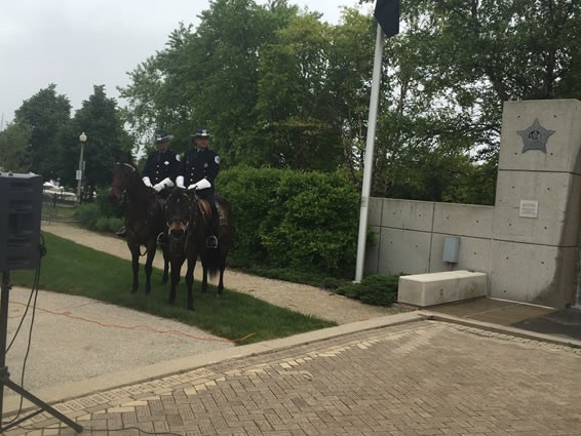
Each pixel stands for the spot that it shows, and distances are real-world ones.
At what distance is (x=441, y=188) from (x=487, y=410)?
14373 mm

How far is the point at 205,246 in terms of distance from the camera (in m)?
10.2

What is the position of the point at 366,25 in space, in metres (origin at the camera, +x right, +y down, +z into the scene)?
(2.91, -7.35, 22.37)

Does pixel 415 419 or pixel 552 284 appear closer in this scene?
pixel 415 419

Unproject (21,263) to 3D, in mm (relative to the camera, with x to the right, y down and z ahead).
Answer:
(-1876, 314, 4058)

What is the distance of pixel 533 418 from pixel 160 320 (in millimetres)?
4991

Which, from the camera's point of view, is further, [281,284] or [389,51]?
[389,51]

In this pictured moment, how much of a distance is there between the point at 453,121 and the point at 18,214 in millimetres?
16207

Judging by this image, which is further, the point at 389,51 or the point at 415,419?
the point at 389,51

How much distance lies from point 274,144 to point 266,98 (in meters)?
2.02

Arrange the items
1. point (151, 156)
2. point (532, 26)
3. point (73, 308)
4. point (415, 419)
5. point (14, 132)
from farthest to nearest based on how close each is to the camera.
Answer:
point (14, 132)
point (532, 26)
point (151, 156)
point (73, 308)
point (415, 419)

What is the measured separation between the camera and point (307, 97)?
2495 cm

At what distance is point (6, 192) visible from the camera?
3975mm

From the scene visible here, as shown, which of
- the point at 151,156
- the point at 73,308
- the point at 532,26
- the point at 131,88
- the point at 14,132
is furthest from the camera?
the point at 14,132

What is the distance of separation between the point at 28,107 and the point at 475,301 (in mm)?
72040

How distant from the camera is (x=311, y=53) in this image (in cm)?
2463

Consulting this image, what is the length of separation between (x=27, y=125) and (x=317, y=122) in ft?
154

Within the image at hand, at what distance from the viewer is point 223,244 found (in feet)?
35.6

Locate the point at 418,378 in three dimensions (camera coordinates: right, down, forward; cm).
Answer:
(136, 170, 633)

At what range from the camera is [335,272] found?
1375 cm

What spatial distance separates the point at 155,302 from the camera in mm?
9238

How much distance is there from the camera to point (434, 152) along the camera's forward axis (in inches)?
738

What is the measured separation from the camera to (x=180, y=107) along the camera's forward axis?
35.9 metres
